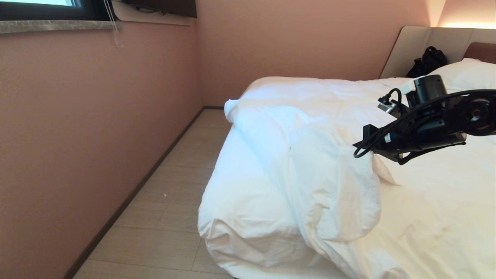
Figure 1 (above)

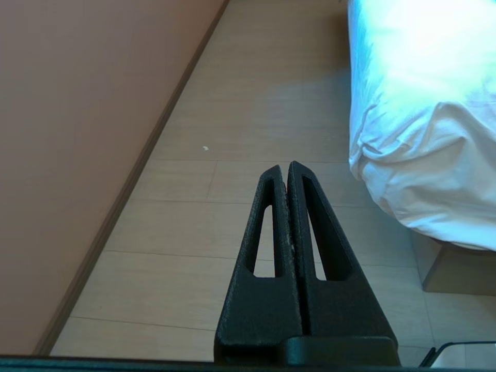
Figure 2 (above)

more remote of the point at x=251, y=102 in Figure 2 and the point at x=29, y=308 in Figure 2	The point at x=251, y=102 in Figure 2.
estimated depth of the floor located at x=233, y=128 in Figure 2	1.35 m.
